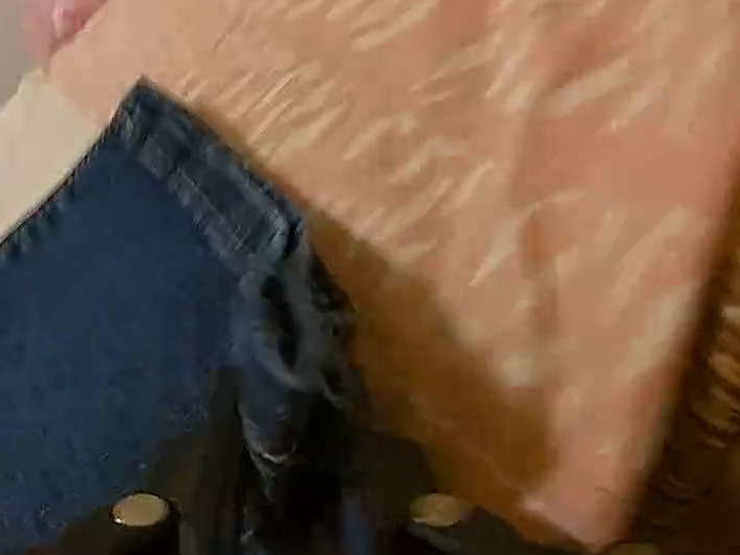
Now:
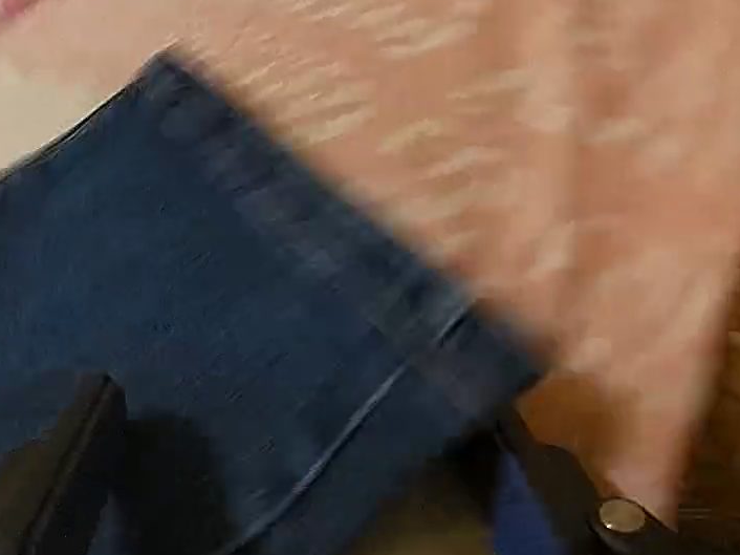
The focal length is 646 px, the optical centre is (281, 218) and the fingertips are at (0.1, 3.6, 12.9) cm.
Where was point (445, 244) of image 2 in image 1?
[401, 260]
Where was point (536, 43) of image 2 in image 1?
[505, 6]
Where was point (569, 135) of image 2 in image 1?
[532, 110]
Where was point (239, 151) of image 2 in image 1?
[200, 180]
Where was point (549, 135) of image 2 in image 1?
[511, 114]
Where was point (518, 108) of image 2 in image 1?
[482, 86]
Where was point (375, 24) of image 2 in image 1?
[350, 11]
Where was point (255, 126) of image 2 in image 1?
[219, 149]
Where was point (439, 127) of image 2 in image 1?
[403, 122]
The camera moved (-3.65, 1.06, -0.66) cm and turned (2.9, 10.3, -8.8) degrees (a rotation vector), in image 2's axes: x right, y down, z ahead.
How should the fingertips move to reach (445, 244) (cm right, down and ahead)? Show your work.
Match in image 1: (401, 260)
Lens distortion: small
Without the rotation = (401, 260) rotated by (-2.9, -10.3, 8.8) degrees = (274, 301)
Parallax in x = 274 - 445 = -171 px
Pixels from centre = 274 - 281 = -7 px
Depth = (focal length * move right - pixels from centre * move ahead) / parallax = (646 * (-3.65) - (-7) * (-0.66)) / (-171) = (-2357.9 - 4.62) / (-171) = -2362.52 / (-171) = 13.8 cm
Right of the camera = (x - centre x) * depth / focal length = (445 - 281) * 13.8 / 646 = 3.5 cm
Down from the camera = (y - centre y) * depth / focal length = (244 - 218) * 13.8 / 646 = 0.6 cm
Offset = (right, down, depth) - fingertips = (3.5, 0.6, 13.8) - (0.1, 3.6, 12.9) = (3.4, -3.0, 0.9) cm
Is that point where the fingertips would close? no
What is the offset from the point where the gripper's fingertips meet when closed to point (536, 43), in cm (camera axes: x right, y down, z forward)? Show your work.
Match in image 1: (505, 6)
Lens distortion: large, but it mostly cancels out here
Without the rotation = (505, 6) rotated by (-2.9, -10.3, 8.8) degrees = (405, 76)
Parallax in x = 405 - 536 = -131 px
Pixels from centre = 405 - 281 = 124 px
Depth = (focal length * move right - pixels from centre * move ahead) / parallax = (646 * (-3.65) - 124 * (-0.66)) / (-131) = (-2357.9 - (-81.84)) / (-131) = -2276.06 / (-131) = 17.4 cm
Right of the camera ~ 7.5 cm
Down from the camera ~ -5.1 cm
Offset = (right, down, depth) - fingertips = (7.5, -5.1, 17.4) - (0.1, 3.6, 12.9) = (7.4, -8.7, 4.5) cm
Is that point where the fingertips would close? no
